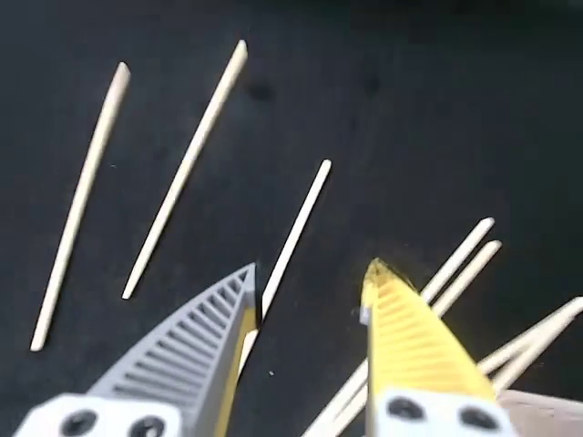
distance the spot at pixel (394, 186) and the spot at pixel (497, 126)
Options: 11.7 centimeters | 5.9 centimeters | 8.3 centimeters | 4.2 centimeters
Answer: 8.3 centimeters
Judge whether the spot at pixel (238, 226) lies more than 60 centimeters away from the camera.
Options: No | Yes
Answer: No
Give me the depth of the spot at pixel (497, 126).
Options: 56.1 centimeters | 27.6 centimeters
Answer: 27.6 centimeters
Compute the depth of the spot at pixel (407, 211) in camera coordinates.
Options: 12.6 centimeters | 6.1 centimeters | 25.8 centimeters
Answer: 25.8 centimeters
So how far away from us is the spot at pixel (538, 198) in this picture?
Options: 26.0 centimeters | 13.9 centimeters
Answer: 26.0 centimeters
Quick sanity check: the spot at pixel (46, 329) more than 50 centimeters out from the camera?
Options: No | Yes
Answer: No
I want to know how far the spot at pixel (394, 186) is from the camera.
Options: 26.3 centimeters | 47.6 centimeters
Answer: 26.3 centimeters
